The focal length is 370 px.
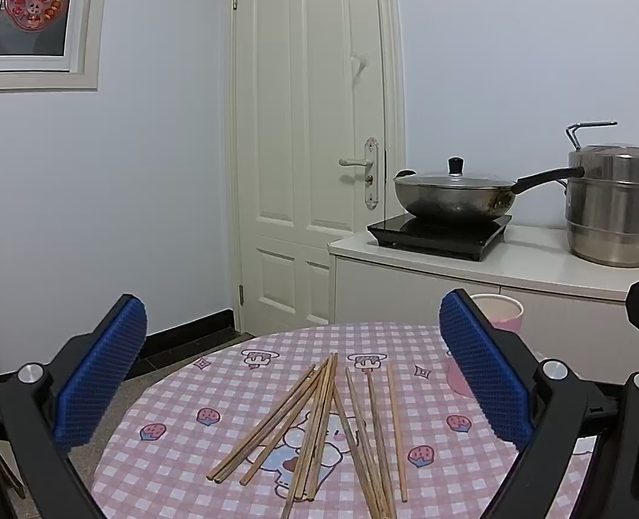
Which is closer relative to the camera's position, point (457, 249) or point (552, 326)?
point (552, 326)

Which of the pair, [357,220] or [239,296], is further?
[239,296]

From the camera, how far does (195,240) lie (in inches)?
69.49

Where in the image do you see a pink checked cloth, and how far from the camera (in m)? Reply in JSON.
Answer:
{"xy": [184, 473], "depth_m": 0.291}

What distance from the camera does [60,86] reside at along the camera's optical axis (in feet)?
3.585

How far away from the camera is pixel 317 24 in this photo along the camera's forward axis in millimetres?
1258

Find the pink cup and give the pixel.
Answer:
(500, 312)

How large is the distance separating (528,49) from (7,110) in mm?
1839

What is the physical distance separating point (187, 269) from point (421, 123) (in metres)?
1.285

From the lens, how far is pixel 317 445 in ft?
1.126

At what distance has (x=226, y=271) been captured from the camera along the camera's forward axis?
1.954 meters

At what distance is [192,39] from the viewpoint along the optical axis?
1487 millimetres

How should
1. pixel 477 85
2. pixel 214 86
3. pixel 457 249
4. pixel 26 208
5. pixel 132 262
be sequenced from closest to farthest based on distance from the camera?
pixel 457 249, pixel 477 85, pixel 26 208, pixel 132 262, pixel 214 86

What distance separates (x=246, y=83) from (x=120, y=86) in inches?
23.74

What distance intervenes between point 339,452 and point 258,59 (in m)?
1.636

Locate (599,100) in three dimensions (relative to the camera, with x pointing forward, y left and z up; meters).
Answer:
(0.742, -0.804, 0.390)

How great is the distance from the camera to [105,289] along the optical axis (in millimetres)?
1444

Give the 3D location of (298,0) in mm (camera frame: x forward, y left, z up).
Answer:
(1279, 74, 1084)

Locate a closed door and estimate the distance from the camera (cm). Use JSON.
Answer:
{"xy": [309, 121], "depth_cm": 140.8}

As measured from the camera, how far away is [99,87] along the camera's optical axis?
1.224 meters
